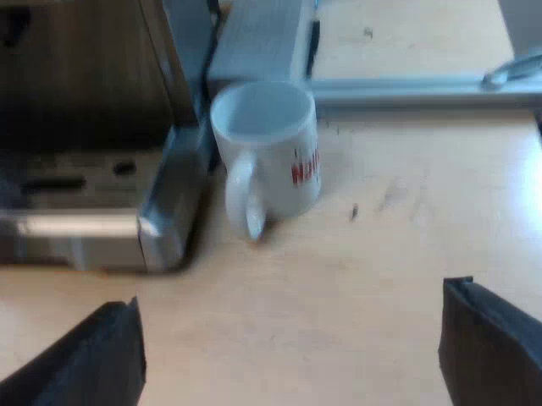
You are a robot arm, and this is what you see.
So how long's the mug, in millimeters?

115mm.

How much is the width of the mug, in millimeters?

76mm.

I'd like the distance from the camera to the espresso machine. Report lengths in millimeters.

449mm.

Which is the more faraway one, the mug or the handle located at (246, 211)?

The mug.

